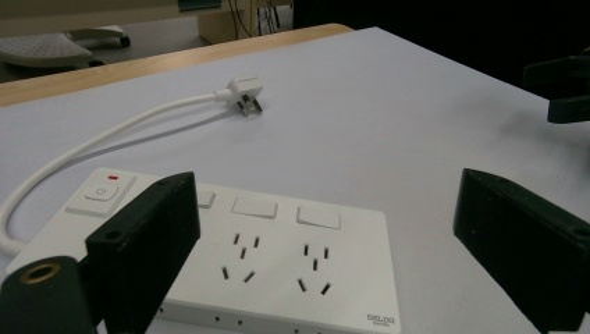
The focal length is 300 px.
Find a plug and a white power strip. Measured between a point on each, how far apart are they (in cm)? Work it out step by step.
Plug: at (242, 91), depth ≈ 30.9 cm
White power strip: at (287, 272), depth ≈ 17.6 cm
Difference in the image plane ≈ 14.7 cm
Depth difference = 30.9 − 17.6 = 13.3 cm
Straight-line distance = √(difference in the image plane² + depth difference²) = √(14.7² + 13.3²) = 19.8 cm
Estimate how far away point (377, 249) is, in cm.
19.4
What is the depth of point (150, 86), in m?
0.353
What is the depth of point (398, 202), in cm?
26.0
